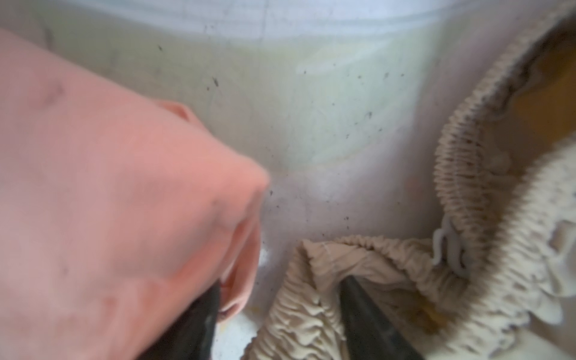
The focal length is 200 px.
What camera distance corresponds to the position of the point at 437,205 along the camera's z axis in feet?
0.389

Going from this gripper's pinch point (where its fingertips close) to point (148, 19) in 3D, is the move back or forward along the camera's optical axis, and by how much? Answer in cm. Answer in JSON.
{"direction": "back", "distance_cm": 1.7}

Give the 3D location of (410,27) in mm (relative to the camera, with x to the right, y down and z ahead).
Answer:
(59, -63, 93)

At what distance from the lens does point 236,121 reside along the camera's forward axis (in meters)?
0.090

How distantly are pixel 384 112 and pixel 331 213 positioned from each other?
5.5cm

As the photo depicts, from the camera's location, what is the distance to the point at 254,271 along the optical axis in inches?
3.56

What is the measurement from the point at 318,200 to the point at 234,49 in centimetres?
7.6

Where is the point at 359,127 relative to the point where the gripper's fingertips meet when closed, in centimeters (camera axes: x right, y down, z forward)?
(3.9, -7.2, 0.5)

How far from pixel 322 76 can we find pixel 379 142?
0.043m

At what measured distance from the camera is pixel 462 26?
0.317 feet

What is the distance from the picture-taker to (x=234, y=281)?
8.9cm

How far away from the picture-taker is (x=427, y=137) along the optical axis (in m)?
0.107

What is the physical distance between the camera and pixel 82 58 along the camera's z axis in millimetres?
76

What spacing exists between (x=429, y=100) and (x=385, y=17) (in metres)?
0.043

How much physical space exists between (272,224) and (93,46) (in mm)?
100

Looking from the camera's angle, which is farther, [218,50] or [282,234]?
[282,234]

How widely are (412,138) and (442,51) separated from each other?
0.131 feet

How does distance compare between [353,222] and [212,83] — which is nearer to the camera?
[212,83]

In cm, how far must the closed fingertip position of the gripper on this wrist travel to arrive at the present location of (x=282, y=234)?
2.5

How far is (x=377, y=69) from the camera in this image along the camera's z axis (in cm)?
9.5

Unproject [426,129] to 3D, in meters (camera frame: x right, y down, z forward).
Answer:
(0.076, -0.022, 0.106)

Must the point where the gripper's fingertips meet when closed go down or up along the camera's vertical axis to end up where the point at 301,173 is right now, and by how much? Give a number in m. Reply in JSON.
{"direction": "up", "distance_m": 0.051}

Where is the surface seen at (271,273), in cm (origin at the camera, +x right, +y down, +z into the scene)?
(-0.5, 5.1, 11.1)

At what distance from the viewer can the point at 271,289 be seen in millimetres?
113

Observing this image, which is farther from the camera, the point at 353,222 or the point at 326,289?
the point at 353,222
